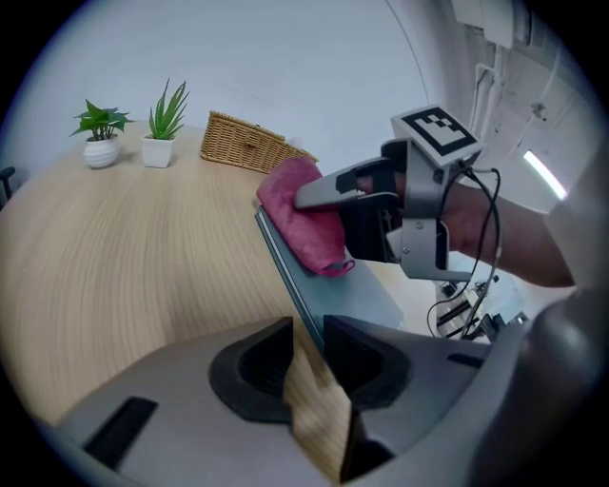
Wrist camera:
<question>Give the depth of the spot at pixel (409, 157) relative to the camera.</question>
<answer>7.9cm.</answer>
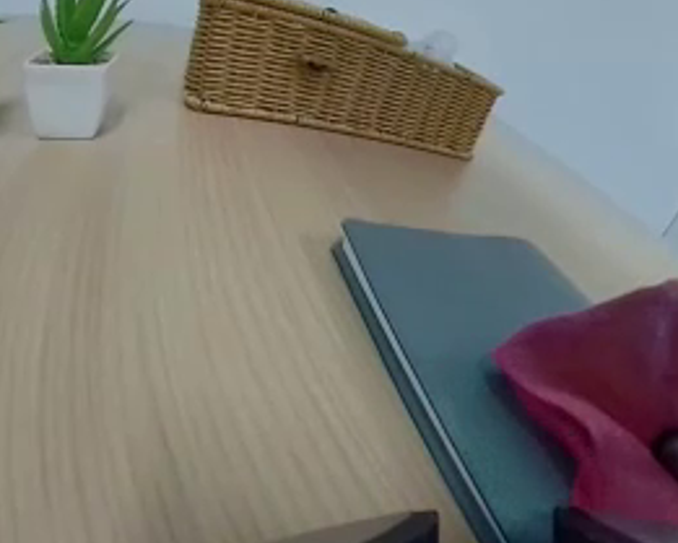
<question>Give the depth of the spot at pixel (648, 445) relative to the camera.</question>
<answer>9.7cm.</answer>
